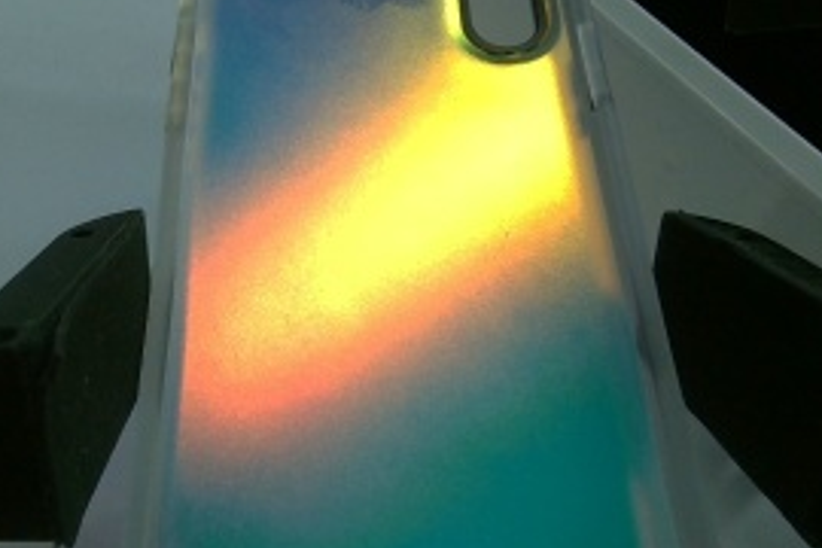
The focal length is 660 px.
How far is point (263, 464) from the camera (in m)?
0.077
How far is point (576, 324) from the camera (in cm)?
8.4
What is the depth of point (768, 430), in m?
0.078
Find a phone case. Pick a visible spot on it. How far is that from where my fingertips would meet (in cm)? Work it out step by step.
Where the fingertips would meet: pixel (390, 255), depth: about 11.2 cm
Phone case: pixel (406, 452), depth: about 7.8 cm
Forward = object depth - fingertip depth = 7.8 - 11.2 = -3.4 cm
Right of the fingertips: about -0.1 cm
Down from the fingertips: about 2.3 cm
Total distance = sqrt(forward^2 + right^2 + down^2) = sqrt((-3.4)^2 + (-0.1)^2 + 2.3^2) = 4.1 cm
